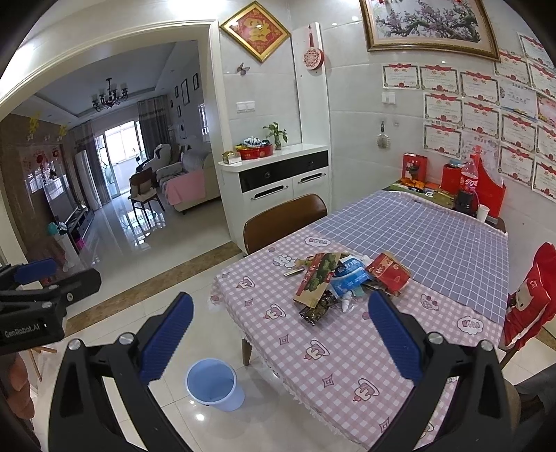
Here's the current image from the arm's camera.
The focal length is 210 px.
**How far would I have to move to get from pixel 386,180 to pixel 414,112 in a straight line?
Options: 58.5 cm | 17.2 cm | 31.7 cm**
58.5 cm

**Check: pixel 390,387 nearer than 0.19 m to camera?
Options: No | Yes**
No

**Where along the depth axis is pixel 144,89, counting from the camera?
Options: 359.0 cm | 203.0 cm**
359.0 cm

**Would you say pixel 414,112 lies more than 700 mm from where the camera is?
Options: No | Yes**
Yes

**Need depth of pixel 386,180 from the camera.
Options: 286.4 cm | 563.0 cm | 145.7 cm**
145.7 cm

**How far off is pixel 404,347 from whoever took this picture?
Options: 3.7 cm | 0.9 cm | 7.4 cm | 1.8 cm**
7.4 cm

